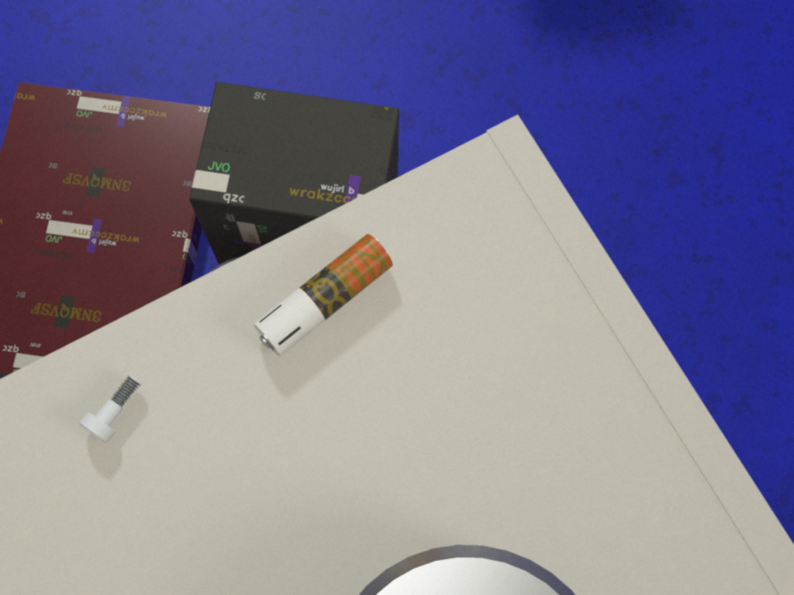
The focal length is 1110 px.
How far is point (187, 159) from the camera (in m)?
0.71
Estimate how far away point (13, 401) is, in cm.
37.3
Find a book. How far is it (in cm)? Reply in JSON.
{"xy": [91, 213], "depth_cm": 70.1}
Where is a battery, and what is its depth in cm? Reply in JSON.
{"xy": [323, 294], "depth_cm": 37.0}
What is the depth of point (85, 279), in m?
0.69
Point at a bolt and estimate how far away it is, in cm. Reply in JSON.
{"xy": [109, 411], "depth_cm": 36.3}
